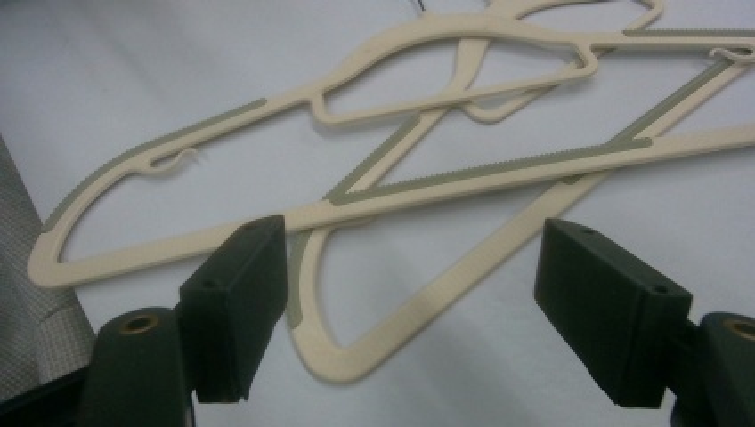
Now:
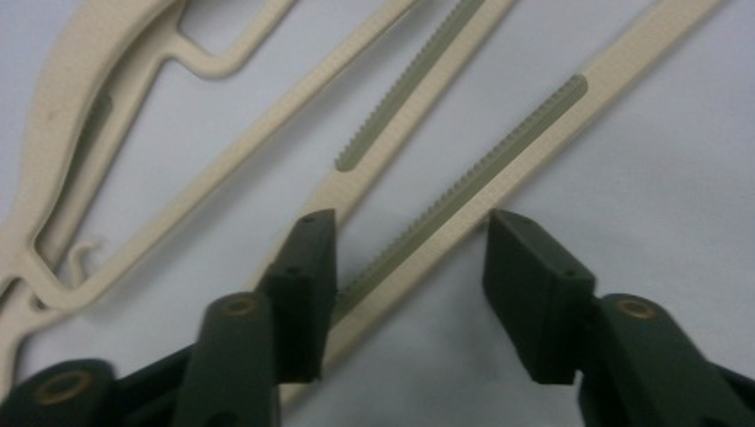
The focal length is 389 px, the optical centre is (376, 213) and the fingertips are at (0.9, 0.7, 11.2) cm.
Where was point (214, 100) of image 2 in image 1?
[481, 133]
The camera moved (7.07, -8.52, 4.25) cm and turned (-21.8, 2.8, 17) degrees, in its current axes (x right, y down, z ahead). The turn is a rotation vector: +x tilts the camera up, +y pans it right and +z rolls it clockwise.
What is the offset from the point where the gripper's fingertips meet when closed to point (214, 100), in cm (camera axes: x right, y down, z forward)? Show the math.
In image 1: (481, 133)
Lens distortion: small
Corrected for the turn = (481, 133) rotated by (21.8, -2.8, -17) degrees = (421, -71)
Disparity in x = 421 - 214 = 207 px
Pixels from centre = 421 - 376 = 45 px
Depth = (focal length × move right - pixels from centre × move ahead) / disparity = (389 × 7.07 - 45 × 4.25) / 207 = (2750.23 - 191.25) / 207 = 2558.98 / 207 = 12.4 cm
Right of the camera = (x - centre x) × depth / focal length = (214 - 376) × 12.4 / 389 = -5.2 cm
Down from the camera = (y - centre y) × depth / focal length = (100 - 213) × 12.4 / 389 = -3.6 cm
From the fingertips = (right, down, depth) - fingertips = (-5.2, -3.6, 12.4) - (0.9, 0.7, 11.2) = (-6.1, -4.3, 1.2) cm
Is that point where the fingertips would close? no
